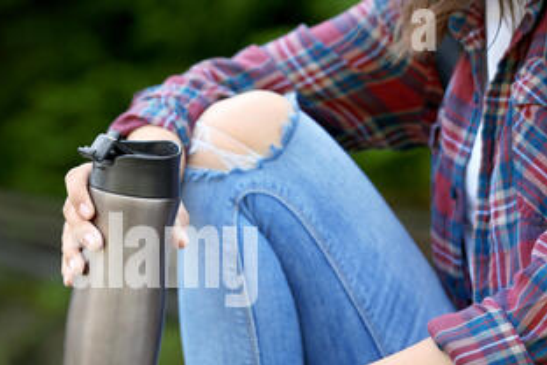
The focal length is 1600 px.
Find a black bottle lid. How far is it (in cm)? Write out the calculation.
Position in the image: (134, 165)
Edges: (79, 153), (177, 174)
Span in pixels = sqrt((177 - 79)^2 + (174 - 153)^2) = 100 px
Physical span ≈ 7.3 cm
Depth = focal length * physical span / span in pixels = 1600 * 7.3 / 100 = 116.8 cm
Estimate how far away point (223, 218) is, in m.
1.282
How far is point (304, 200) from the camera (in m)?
1.290
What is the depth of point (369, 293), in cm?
129.5
